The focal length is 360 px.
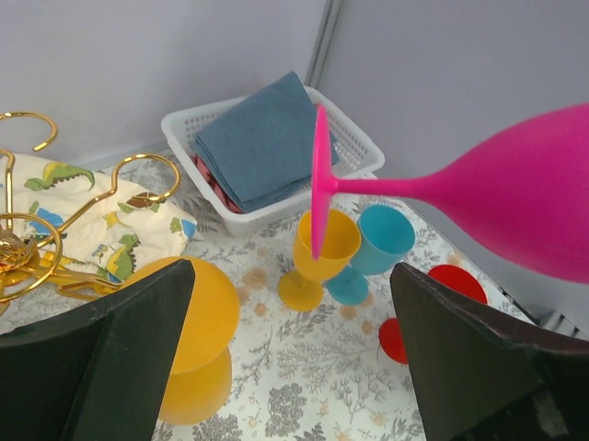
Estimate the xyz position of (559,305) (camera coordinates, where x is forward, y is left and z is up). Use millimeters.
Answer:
(667, -496, -151)

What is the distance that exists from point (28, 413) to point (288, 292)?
519 mm

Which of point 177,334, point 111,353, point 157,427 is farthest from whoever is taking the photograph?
point 157,427

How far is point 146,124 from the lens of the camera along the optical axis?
682mm

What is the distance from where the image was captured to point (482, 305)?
0.327ft

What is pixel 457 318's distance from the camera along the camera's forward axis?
0.292 feet

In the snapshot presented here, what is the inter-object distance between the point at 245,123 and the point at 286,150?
0.294 ft

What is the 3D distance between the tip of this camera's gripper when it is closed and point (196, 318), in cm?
9.7

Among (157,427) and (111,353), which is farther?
(157,427)

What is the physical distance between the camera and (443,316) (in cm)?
9.7

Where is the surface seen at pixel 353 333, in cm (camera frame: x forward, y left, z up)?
(55.8, -8.9, -17.0)

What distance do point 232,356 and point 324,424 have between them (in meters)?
0.153

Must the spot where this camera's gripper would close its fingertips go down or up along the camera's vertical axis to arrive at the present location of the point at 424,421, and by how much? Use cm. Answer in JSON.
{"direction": "down", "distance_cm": 4.2}

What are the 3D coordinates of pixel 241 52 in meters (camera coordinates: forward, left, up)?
(0.704, 0.109, 0.342)

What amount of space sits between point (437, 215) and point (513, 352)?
73.4cm

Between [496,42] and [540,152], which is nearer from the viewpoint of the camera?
[540,152]

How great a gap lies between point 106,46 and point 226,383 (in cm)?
51.8

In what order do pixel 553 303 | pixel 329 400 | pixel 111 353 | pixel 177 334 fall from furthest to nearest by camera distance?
pixel 553 303 → pixel 329 400 → pixel 177 334 → pixel 111 353

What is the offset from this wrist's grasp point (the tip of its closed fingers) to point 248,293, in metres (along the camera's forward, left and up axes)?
(0.412, 0.071, -0.088)

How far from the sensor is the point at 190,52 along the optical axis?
24.89 inches

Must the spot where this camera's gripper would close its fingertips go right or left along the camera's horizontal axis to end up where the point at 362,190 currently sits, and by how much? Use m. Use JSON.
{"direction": "right", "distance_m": 0.036}

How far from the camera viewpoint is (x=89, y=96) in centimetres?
57.3

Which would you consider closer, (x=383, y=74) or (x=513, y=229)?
(x=513, y=229)

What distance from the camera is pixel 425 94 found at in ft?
2.283

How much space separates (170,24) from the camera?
571 mm

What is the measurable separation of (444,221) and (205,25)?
594 mm

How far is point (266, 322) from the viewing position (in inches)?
21.21
